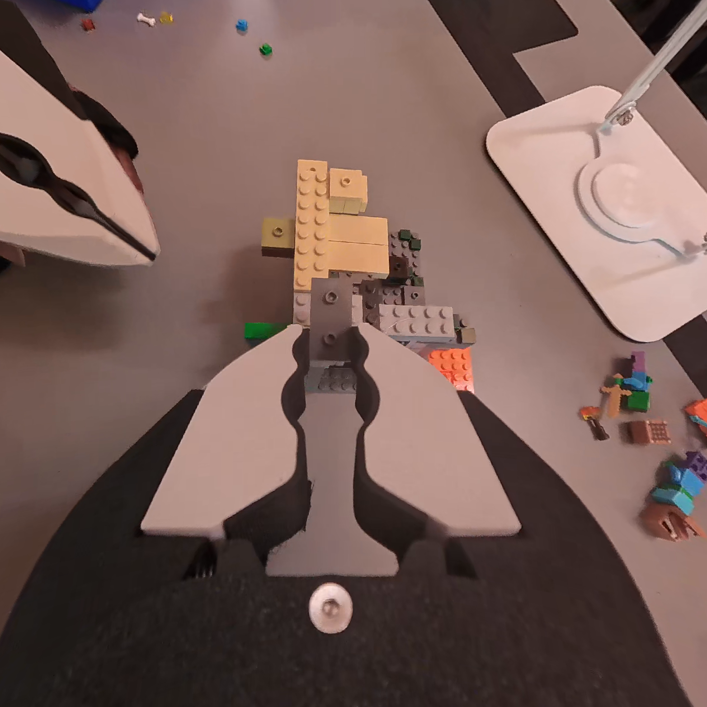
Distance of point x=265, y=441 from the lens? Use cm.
7.9

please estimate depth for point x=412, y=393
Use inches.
3.7

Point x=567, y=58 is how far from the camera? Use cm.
37.7

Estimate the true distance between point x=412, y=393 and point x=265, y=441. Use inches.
1.5

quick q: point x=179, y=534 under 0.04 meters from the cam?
nope

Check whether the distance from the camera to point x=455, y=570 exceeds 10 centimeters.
nope

